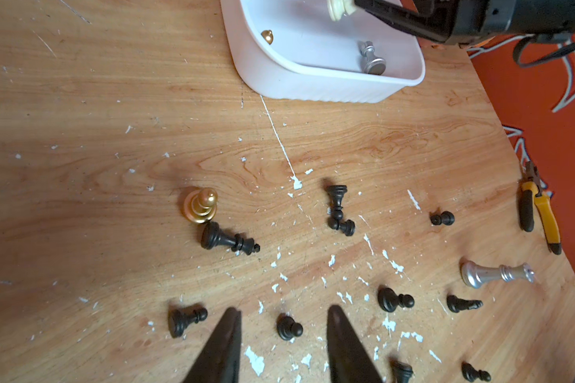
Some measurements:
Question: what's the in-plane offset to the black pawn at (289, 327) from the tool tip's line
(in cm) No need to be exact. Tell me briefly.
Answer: Correction is 1cm to the right and 11cm down.

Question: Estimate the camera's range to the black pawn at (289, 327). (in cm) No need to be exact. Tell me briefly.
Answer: Depth: 20cm.

